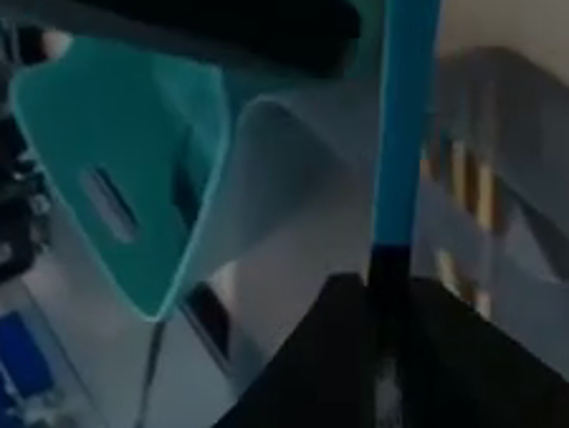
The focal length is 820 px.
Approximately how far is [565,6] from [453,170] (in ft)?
0.252

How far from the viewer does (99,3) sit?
102 millimetres

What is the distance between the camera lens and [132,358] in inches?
140.15

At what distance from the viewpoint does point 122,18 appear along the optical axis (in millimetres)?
102

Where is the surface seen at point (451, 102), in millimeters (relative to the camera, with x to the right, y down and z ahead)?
(55, -36, 263)

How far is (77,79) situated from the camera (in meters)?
0.418

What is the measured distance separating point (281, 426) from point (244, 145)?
0.653 feet

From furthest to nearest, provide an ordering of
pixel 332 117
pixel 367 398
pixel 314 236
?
pixel 314 236 → pixel 332 117 → pixel 367 398

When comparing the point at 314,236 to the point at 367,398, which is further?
the point at 314,236

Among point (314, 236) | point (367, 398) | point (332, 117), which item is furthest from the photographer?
point (314, 236)

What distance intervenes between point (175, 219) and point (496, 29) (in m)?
0.213

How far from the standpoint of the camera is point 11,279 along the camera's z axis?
13.737ft

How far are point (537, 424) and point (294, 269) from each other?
334 millimetres

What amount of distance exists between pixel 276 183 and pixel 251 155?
0.183 feet

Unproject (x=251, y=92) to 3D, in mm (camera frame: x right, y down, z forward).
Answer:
(-9, -35, 238)

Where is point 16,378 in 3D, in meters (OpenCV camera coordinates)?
(-1.290, 0.791, 4.061)

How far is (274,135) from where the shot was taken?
0.922 feet

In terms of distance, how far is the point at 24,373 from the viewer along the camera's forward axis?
4082 millimetres

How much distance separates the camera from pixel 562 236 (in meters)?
0.247

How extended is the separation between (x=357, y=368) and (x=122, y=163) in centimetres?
35.2

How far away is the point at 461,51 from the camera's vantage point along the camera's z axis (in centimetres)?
25.3

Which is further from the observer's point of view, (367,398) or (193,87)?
(193,87)
